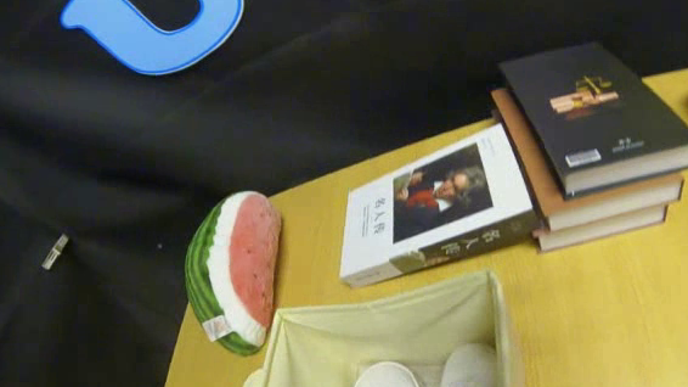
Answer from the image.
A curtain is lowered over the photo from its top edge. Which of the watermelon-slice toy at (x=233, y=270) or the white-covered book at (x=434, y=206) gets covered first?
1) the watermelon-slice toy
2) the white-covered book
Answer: 2)
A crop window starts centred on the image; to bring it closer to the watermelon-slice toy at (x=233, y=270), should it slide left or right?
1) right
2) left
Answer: 2)
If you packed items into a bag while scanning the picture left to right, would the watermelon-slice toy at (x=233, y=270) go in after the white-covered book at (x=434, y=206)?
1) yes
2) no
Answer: 2)
